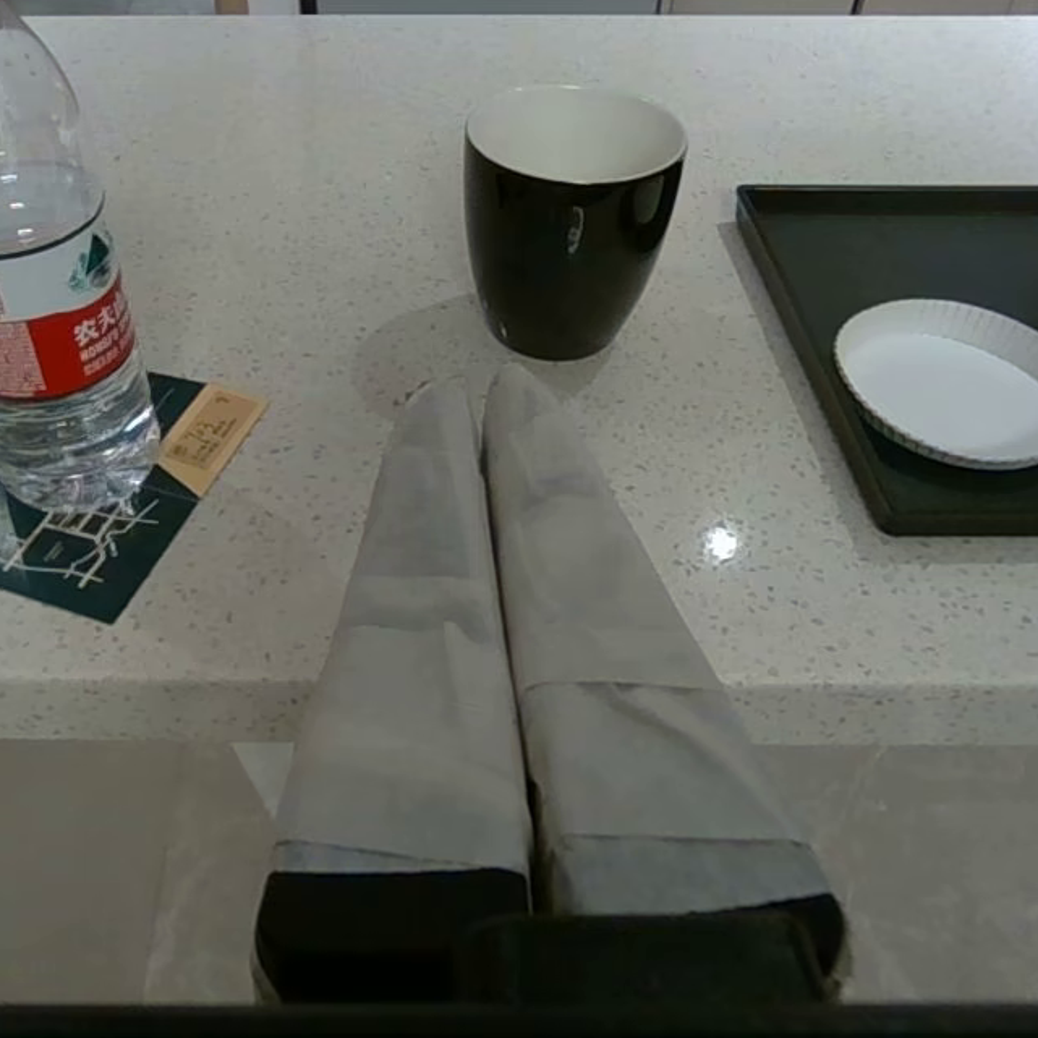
1. How about the mug @ <577, 153>, does it exceed 4.5 inches across? True or false?
false
2. Actual length of the mug @ <577, 153>, please. A rough figure will do. Tell me briefly.
Best guess, 5 inches.
